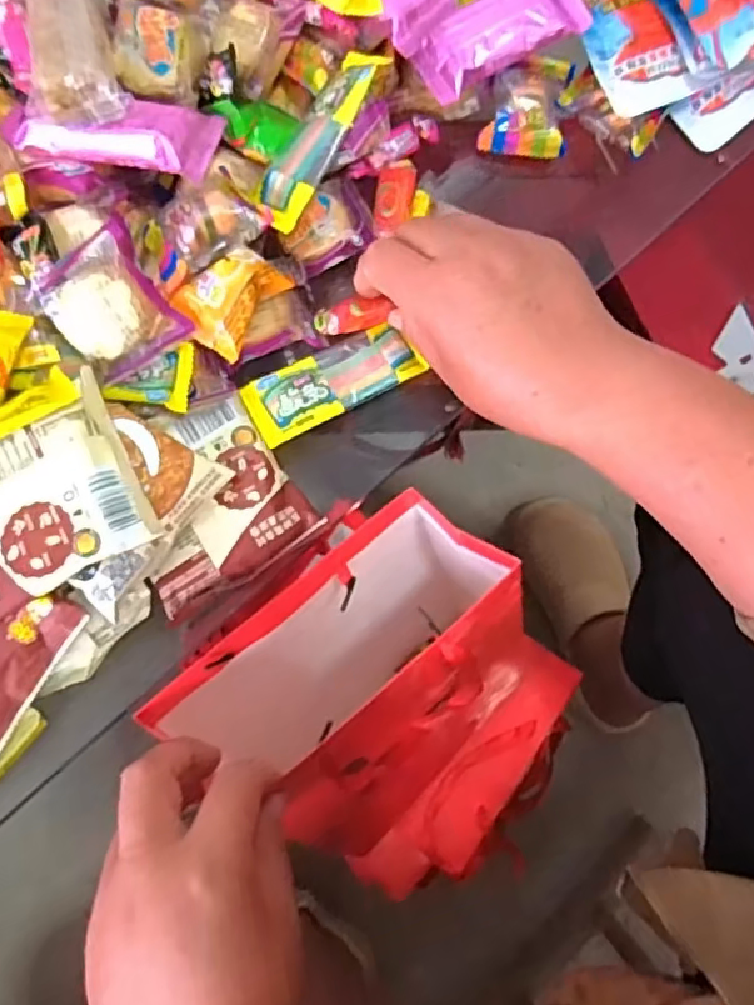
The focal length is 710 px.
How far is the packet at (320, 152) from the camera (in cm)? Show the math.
Edges: (373, 55), (271, 226)
Real span ≈ 9.9 cm
Span in the image = √((373 - 271)² + (226 - 55)²) = 199 px
Distance from the camera = focal length · real span / span in the image = 710 · 9.9 / 199 = 35.3 cm
